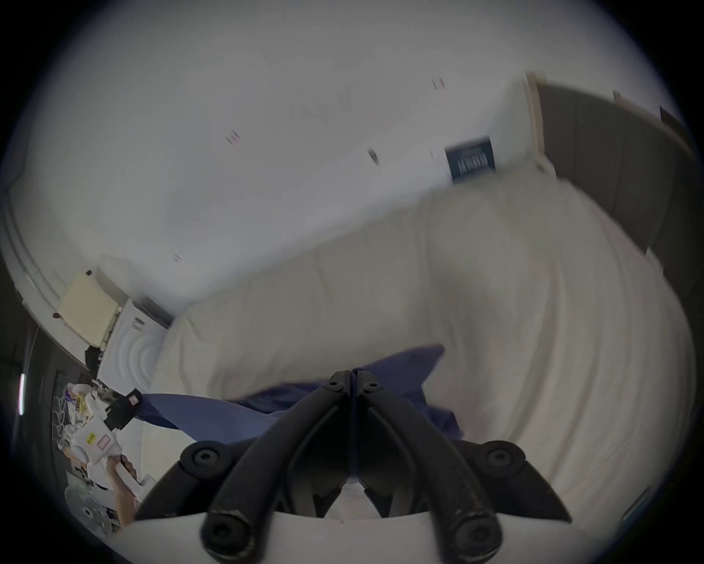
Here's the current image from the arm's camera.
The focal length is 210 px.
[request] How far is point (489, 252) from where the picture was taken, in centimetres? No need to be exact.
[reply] Approximately 34 centimeters.
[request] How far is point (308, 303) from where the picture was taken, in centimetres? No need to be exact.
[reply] Approximately 49 centimeters.
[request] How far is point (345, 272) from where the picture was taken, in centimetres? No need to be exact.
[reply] Approximately 50 centimeters.
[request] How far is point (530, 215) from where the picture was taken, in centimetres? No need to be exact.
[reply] Approximately 33 centimeters.
